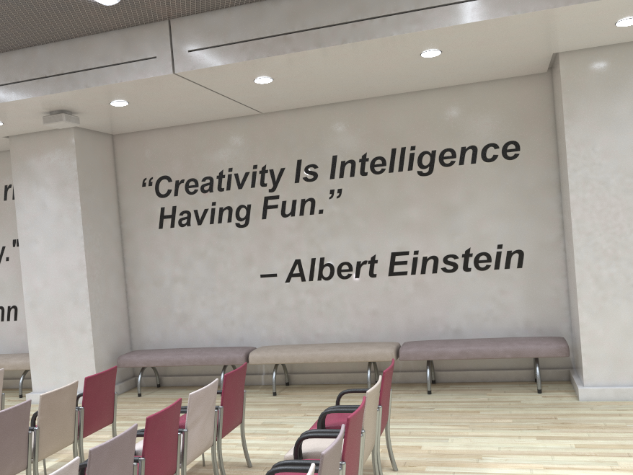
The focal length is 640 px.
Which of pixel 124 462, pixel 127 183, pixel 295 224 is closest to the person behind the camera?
pixel 124 462

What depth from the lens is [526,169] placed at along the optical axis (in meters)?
7.40

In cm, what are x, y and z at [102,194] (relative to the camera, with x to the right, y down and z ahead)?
(-286, -58, 853)

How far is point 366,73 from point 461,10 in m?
1.51

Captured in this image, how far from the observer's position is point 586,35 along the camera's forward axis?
233 inches

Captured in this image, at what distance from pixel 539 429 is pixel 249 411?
3.08 meters

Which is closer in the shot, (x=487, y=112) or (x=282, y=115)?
(x=487, y=112)

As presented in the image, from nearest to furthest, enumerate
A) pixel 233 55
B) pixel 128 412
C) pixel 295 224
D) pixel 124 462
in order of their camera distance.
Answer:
pixel 124 462 < pixel 233 55 < pixel 128 412 < pixel 295 224

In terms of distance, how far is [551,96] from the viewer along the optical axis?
24.0ft

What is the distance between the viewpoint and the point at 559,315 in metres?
7.34

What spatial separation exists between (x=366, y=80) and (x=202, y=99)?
1.82 meters

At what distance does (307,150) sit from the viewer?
26.6 ft

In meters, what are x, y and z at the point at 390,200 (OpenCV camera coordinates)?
(0.90, -0.45, 7.84)

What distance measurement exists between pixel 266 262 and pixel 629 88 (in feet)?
15.0

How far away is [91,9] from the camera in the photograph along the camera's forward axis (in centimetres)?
554

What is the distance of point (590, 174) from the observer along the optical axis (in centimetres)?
643

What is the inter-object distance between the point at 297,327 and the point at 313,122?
2624 mm

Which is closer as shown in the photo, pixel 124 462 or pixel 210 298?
pixel 124 462

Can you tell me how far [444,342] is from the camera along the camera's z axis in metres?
7.28

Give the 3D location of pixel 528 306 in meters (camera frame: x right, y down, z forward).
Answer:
(2.46, 0.80, 7.43)

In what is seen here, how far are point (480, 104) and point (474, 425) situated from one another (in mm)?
3686

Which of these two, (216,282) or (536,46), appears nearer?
(536,46)

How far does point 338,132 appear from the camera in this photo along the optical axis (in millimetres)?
7991
